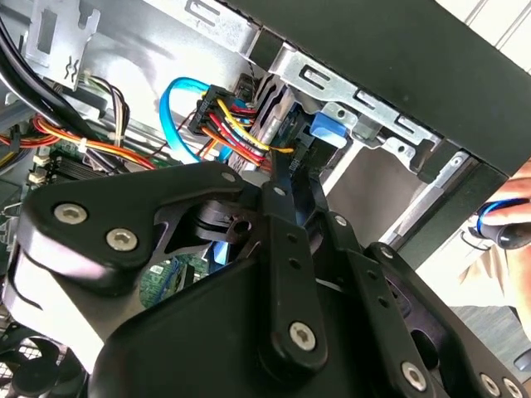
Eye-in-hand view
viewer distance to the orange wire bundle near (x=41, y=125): 21 cm
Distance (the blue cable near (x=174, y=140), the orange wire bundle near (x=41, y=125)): 12 cm
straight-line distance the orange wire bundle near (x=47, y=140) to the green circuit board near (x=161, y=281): 20 cm
